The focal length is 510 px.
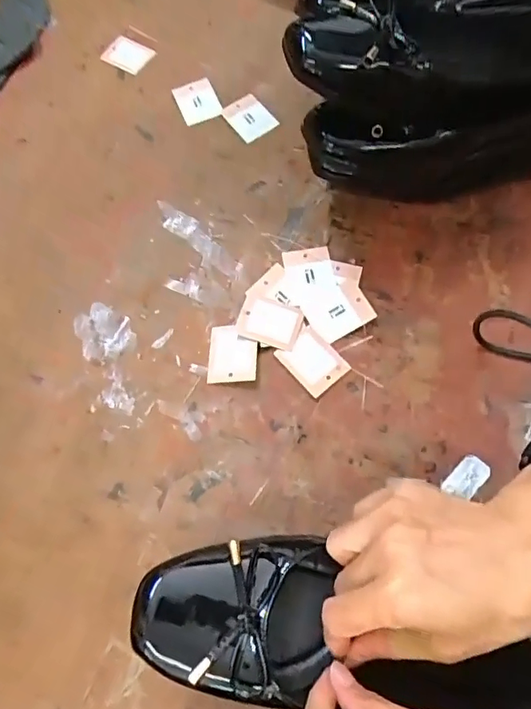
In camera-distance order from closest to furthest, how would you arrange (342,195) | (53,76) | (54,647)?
(54,647)
(342,195)
(53,76)

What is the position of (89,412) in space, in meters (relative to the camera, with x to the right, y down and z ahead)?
(-0.139, 0.046, 0.403)

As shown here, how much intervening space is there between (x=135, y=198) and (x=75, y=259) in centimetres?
8.3

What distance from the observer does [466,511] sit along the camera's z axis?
26.0 cm

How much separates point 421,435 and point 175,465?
0.185 m

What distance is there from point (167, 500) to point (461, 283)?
0.293 metres

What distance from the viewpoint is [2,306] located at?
1.466 ft

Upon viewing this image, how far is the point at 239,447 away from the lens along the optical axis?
38.7 centimetres

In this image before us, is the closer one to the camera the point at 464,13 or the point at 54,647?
the point at 54,647

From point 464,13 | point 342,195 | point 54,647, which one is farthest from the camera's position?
point 342,195

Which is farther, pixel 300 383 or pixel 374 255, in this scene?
pixel 374 255

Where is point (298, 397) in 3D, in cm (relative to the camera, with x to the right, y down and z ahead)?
(2.5, 3.3, 39.8)

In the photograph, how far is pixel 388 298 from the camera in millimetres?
433

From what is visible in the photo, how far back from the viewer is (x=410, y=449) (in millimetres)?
381

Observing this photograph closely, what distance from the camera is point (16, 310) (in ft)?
1.463

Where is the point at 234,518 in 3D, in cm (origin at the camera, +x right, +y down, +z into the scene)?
(-2.2, 11.7, 36.6)

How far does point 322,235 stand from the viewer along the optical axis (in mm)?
461

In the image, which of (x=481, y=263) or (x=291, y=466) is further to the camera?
(x=481, y=263)

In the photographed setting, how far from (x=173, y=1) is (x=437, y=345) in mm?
527

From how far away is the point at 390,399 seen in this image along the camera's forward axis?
0.399 m

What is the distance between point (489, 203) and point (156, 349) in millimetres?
325

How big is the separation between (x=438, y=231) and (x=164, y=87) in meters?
0.324

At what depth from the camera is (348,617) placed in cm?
24.8
